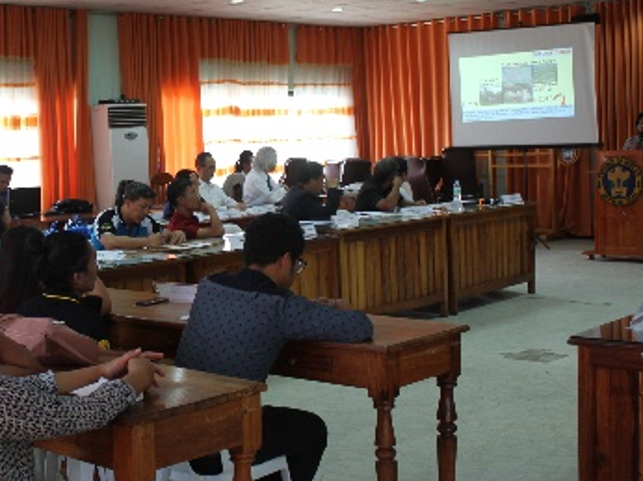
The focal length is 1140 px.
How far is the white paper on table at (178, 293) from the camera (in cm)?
461.3
